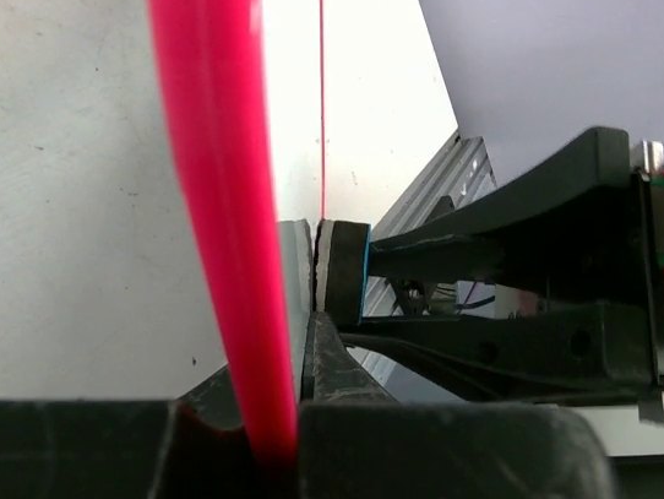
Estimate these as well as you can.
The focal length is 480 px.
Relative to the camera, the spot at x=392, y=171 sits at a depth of 56.1 centimetres.
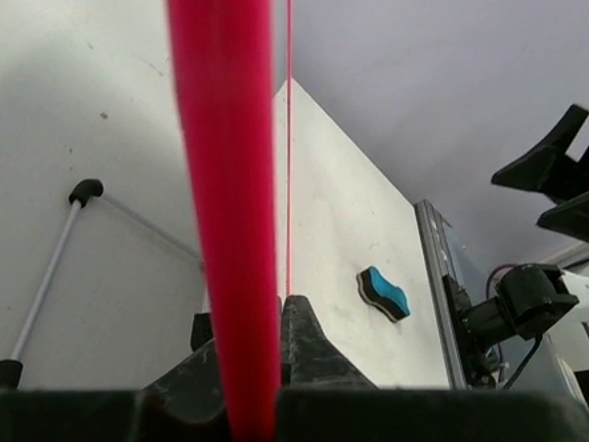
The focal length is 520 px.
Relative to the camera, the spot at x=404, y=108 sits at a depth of 85.7 centimetres.
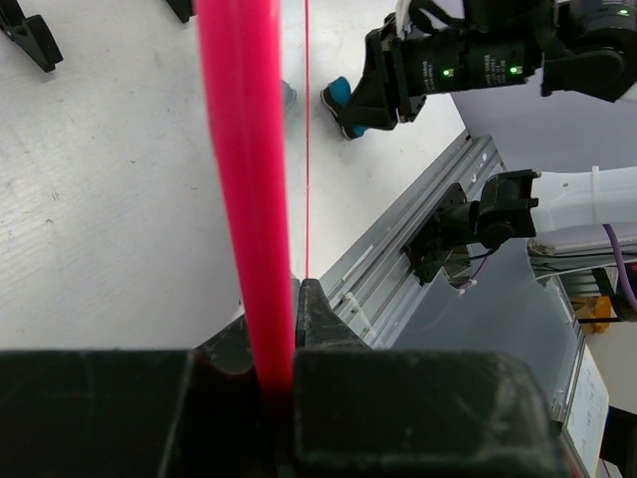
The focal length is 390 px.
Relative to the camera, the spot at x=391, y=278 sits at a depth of 52.2 centimetres.
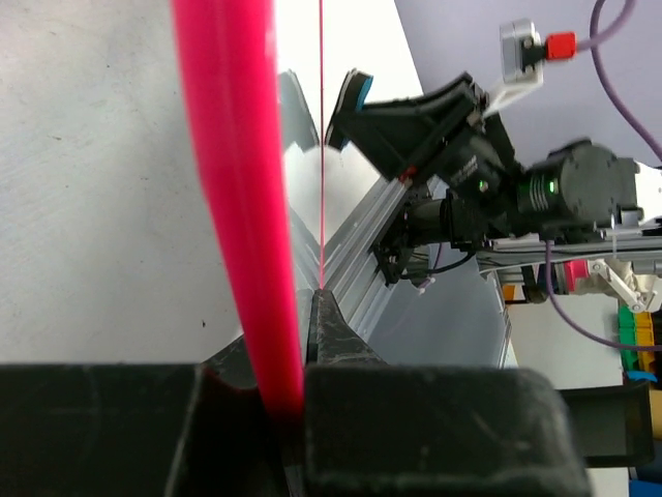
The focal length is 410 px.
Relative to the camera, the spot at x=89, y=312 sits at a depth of 24.7 centimetres.
